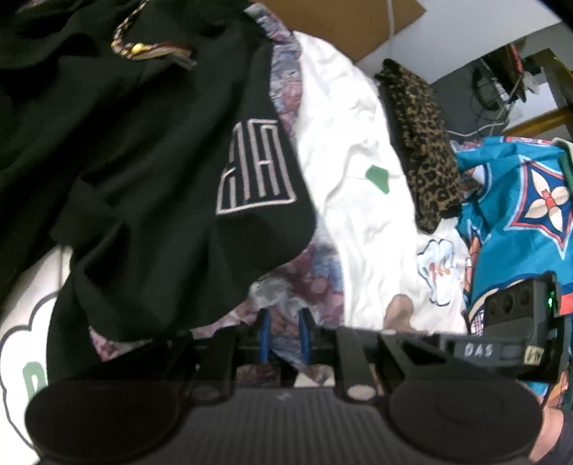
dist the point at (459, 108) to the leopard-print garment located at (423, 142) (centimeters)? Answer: It's about 55.1 cm.
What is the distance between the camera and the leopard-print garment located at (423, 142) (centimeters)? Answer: I'd estimate 36.9 cm.
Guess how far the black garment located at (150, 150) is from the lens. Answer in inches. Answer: The depth is 6.7 in.
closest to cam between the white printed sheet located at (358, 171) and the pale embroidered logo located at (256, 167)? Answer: The pale embroidered logo is closer.
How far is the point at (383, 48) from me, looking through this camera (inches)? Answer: The point at (383, 48) sits about 15.7 in away.
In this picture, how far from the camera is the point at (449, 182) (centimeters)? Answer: Somewhere near 41.3 cm.
